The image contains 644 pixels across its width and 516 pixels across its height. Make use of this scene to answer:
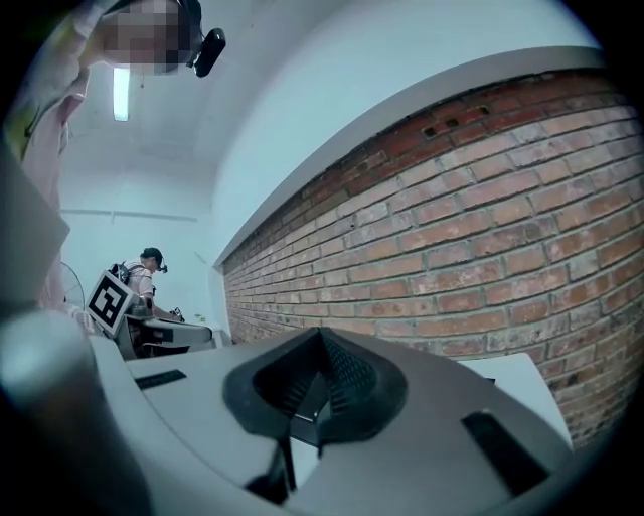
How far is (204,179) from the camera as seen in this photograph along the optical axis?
1946mm

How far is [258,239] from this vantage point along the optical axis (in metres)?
1.01

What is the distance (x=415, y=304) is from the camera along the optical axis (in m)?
0.36

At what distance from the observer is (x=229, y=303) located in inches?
61.86

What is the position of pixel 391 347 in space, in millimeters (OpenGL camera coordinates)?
(40, -53, -77)

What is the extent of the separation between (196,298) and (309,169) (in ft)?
6.70

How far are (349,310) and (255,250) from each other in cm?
83.0

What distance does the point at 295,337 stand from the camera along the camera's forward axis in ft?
0.31

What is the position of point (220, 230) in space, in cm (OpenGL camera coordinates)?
(-101.4, 25.5, -132.6)

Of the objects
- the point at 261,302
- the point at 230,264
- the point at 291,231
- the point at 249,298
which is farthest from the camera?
the point at 230,264

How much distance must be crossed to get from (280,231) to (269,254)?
176 mm

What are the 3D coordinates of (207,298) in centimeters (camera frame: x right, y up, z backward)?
(-147.6, -54.5, -162.8)

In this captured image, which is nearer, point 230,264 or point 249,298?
point 249,298

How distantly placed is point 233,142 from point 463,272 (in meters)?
2.22

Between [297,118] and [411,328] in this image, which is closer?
[411,328]

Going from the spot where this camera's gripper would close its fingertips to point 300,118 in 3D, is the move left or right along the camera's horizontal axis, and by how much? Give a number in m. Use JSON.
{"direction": "left", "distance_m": 0.090}

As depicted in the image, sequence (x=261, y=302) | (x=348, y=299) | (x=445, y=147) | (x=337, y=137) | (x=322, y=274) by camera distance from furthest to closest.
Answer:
(x=261, y=302) → (x=322, y=274) → (x=348, y=299) → (x=337, y=137) → (x=445, y=147)

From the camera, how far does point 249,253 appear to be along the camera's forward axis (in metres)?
1.13

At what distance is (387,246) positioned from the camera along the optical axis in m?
0.42

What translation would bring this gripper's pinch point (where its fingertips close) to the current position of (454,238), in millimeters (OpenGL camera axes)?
(321, 96, -192)

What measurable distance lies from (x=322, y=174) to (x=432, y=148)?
16.46 inches

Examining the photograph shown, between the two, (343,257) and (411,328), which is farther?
(343,257)

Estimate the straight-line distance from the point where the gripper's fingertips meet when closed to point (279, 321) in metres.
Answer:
0.81

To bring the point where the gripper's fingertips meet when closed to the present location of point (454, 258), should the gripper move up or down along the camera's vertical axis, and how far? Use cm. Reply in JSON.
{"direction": "up", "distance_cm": 4.7}

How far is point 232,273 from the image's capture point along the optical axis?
1.45 metres

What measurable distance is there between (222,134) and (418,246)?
102.91 inches

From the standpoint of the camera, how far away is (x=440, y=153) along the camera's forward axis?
0.998 feet
